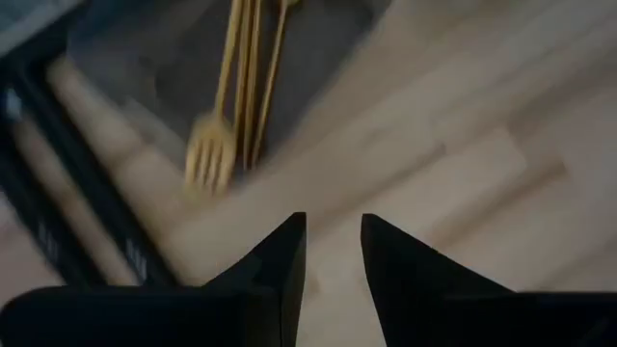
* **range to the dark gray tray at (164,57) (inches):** 10.1
